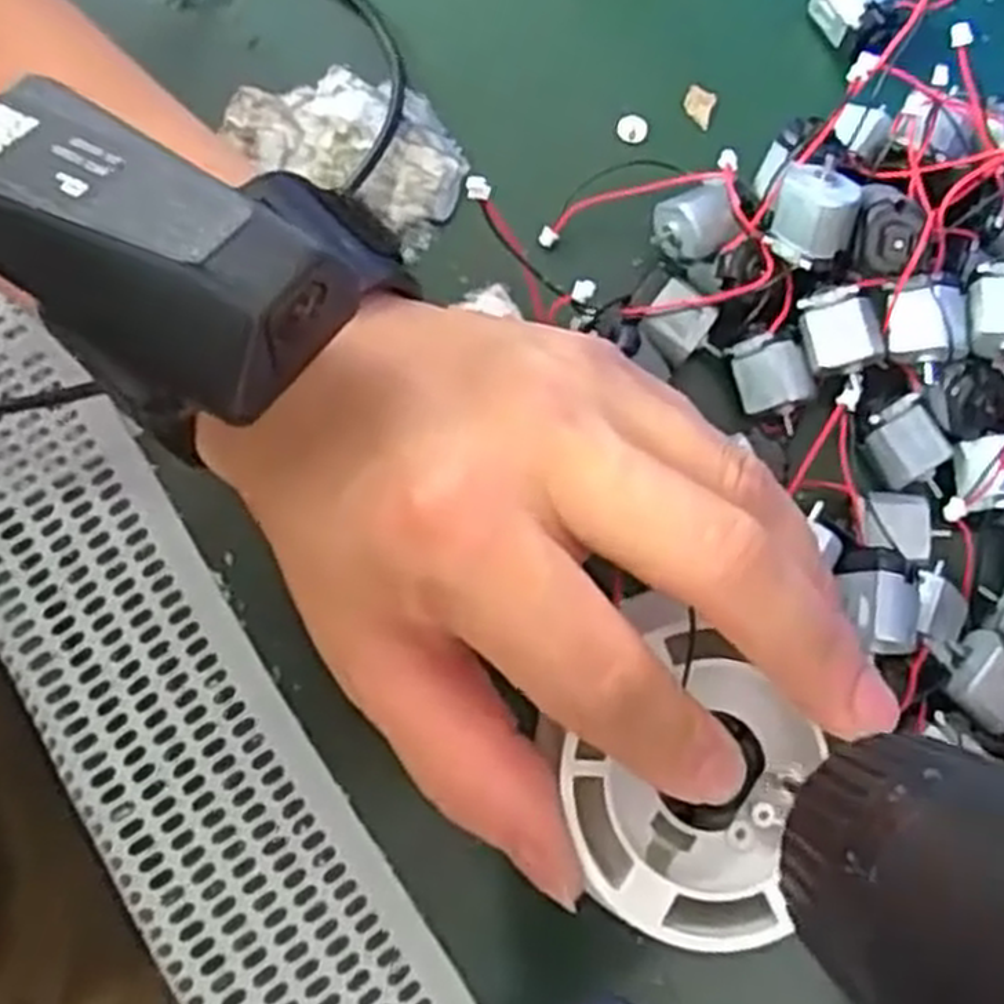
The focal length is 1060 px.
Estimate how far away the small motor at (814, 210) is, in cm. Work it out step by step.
Edges: (815, 162), (815, 271)
Actual size ≈ 2.7 cm
Size in pixels = 271 - 162 = 109 px
Depth = focal length · actual size / size in pixels = 1060 · 2.7 / 109 = 26.3 cm
